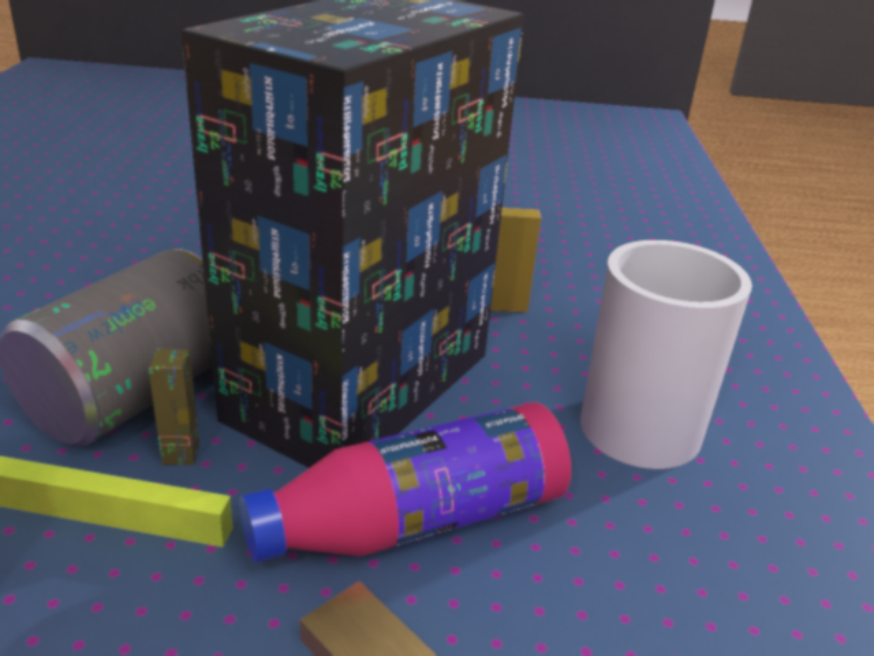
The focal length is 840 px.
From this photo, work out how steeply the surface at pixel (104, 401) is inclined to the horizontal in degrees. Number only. 86
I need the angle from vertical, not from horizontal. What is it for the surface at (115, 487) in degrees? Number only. 90
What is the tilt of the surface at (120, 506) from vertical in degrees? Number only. 0
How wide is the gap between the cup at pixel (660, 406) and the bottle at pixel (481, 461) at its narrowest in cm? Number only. 4.7
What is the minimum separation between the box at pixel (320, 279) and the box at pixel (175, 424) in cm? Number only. 2.0
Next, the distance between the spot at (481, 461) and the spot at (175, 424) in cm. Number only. 15.9
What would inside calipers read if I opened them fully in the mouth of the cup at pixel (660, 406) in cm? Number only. 6.4
